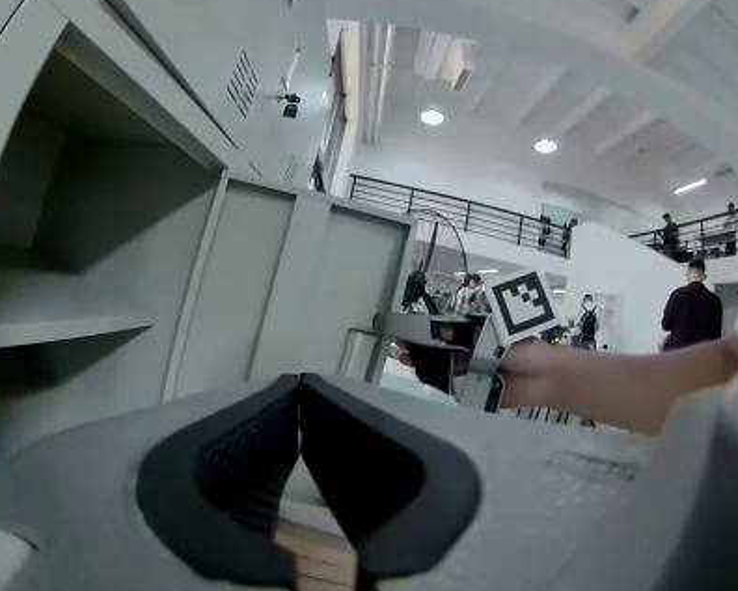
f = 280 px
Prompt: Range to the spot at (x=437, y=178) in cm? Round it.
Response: 611 centimeters

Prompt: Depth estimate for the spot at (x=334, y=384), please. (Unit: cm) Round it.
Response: 10 centimeters

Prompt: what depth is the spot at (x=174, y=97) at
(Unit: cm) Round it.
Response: 16 centimeters

